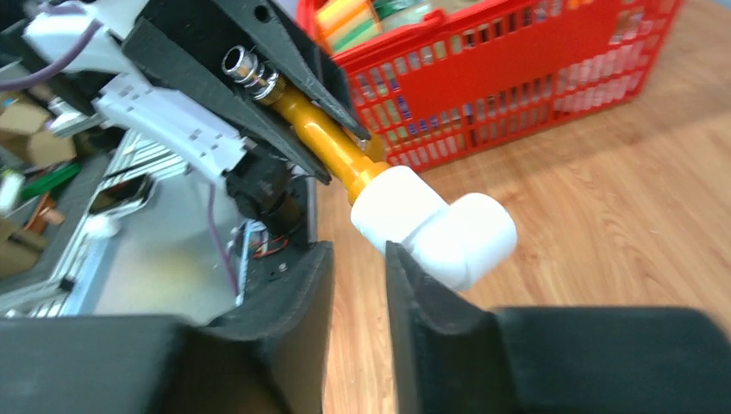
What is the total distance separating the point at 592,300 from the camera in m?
0.387

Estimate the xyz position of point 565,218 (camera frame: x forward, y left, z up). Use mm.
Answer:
(453, -252, -17)

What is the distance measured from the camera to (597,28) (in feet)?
1.355

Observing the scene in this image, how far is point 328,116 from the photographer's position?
0.192 m

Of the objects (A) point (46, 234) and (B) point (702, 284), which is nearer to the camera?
(B) point (702, 284)

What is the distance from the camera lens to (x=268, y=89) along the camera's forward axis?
7.54 inches

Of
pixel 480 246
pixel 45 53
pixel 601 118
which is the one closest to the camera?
pixel 480 246

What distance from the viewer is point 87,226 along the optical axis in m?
0.763

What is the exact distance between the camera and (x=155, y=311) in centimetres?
59.0

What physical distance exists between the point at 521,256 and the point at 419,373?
42.3 cm

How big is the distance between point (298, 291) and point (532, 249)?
417 millimetres

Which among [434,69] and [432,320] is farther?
[434,69]

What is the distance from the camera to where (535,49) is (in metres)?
0.424

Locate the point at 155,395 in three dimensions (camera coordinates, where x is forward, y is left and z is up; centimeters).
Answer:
(3.0, 1.7, -1.6)

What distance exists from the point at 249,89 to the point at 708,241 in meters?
0.473

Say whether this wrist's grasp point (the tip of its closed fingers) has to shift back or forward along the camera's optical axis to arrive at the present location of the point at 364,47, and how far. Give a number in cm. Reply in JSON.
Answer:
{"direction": "forward", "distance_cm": 23.7}

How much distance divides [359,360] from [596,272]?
28.5 centimetres

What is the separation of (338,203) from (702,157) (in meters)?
0.480

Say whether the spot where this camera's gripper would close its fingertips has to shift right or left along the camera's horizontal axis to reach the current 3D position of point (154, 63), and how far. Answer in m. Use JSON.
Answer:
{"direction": "left", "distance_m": 0.099}

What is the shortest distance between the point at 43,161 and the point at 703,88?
3774mm

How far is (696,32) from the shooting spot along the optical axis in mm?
563

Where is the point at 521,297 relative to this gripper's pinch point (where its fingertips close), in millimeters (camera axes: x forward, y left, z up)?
(264, -186, -87)

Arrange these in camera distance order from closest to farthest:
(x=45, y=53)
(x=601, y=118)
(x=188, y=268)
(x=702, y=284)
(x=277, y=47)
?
(x=277, y=47), (x=702, y=284), (x=45, y=53), (x=601, y=118), (x=188, y=268)

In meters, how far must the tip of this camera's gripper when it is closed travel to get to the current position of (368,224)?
0.013

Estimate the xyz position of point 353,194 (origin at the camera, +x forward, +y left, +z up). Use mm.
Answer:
(162, 3, 5)

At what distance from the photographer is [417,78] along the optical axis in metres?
0.435

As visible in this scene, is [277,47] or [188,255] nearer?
[277,47]
